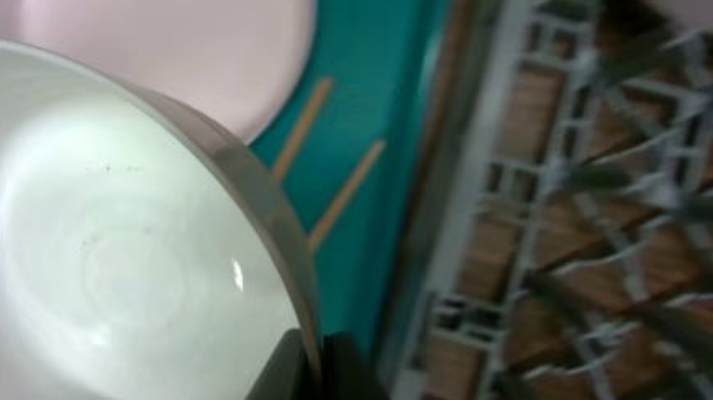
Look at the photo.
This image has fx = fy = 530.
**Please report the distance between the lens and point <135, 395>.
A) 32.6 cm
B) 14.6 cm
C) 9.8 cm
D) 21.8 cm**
B

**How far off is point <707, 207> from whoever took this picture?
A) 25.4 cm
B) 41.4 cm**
A

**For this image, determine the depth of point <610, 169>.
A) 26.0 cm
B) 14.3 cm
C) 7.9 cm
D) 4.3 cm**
A

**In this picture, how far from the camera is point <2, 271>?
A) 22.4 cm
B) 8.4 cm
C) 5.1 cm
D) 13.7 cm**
D

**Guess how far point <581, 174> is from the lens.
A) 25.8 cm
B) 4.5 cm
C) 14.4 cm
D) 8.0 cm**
A

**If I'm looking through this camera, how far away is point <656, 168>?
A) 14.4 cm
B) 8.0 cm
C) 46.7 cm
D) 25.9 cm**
D

